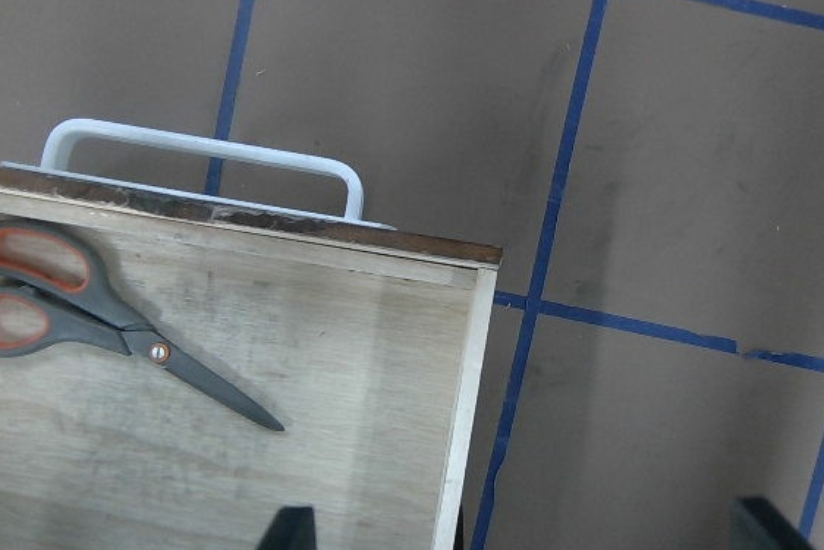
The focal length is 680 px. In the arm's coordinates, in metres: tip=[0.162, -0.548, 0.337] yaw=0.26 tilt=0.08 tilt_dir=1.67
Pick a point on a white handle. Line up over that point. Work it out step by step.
White handle: at (69, 132)
Where the gripper would land: (483, 336)
Gap right in the picture ≈ -0.213 m
Gap up in the picture ≈ 0.128 m
Picture right, in the arm's axes = (cos(yaw), sin(yaw)) = (cos(0.26), sin(0.26)) = (0.966, 0.257)
Picture up, in the arm's axes = (-sin(yaw), cos(yaw)) = (-0.257, 0.966)
Move = gap right × picture right + gap up × picture up = -0.213 × (0.966, 0.257) + 0.128 × (-0.257, 0.966) = (-0.239, 0.069) m
Target = tip + move = (0.162, -0.548) + (-0.239, 0.069) = (-0.077, -0.479) m
Length of the move = √((-0.239)² + 0.069²) = 0.249 m
Lined up already (within 0.02 m)? 0.249 ≥ 0.02, so no
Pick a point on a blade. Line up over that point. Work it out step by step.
Blade: at (179, 364)
Where the gripper would land: (483, 336)
Gap right in the picture ≈ -0.171 m
Gap up in the picture ≈ 0.004 m
Picture right, in the arm's axes = (cos(yaw), sin(yaw)) = (cos(0.26), sin(0.26)) = (0.966, 0.257)
Picture up, in the arm's axes = (-sin(yaw), cos(yaw)) = (-0.257, 0.966)
Move = gap right × picture right + gap up × picture up = -0.171 × (0.966, 0.257) + 0.004 × (-0.257, 0.966) = (-0.166, -0.040) m
Target = tip + move = (0.162, -0.548) + (-0.166, -0.040) = (-0.004, -0.588) m
Length of the move = √((-0.166)² + (-0.040)²) = 0.171 m
Lined up already (within 0.02 m)? 0.171 ≥ 0.02, so no
